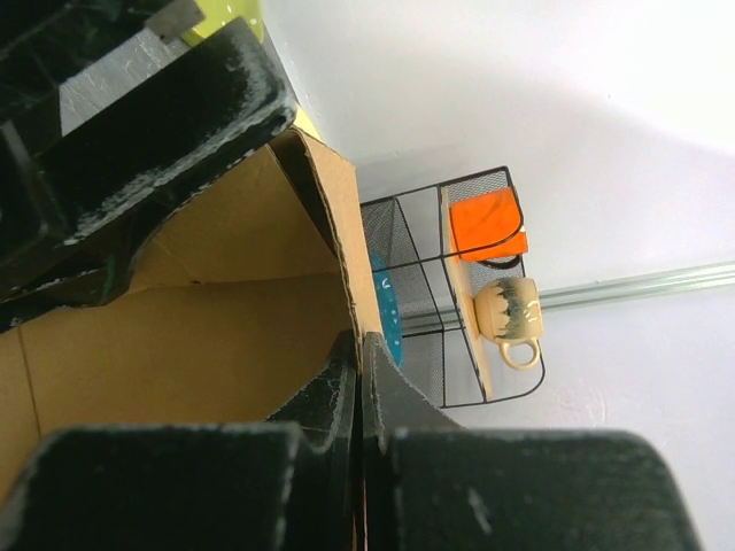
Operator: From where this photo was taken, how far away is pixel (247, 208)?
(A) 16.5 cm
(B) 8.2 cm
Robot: (A) 16.5 cm
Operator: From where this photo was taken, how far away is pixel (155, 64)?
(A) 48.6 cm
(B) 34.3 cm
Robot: (B) 34.3 cm
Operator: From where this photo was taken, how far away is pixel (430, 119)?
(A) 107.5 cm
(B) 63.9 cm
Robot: (B) 63.9 cm
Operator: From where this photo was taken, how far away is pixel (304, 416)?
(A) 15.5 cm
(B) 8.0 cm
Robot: (B) 8.0 cm
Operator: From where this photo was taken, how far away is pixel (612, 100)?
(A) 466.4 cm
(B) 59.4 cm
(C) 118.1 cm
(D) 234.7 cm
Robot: (B) 59.4 cm
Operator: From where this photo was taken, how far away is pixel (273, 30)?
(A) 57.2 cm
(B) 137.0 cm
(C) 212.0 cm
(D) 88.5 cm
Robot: (A) 57.2 cm
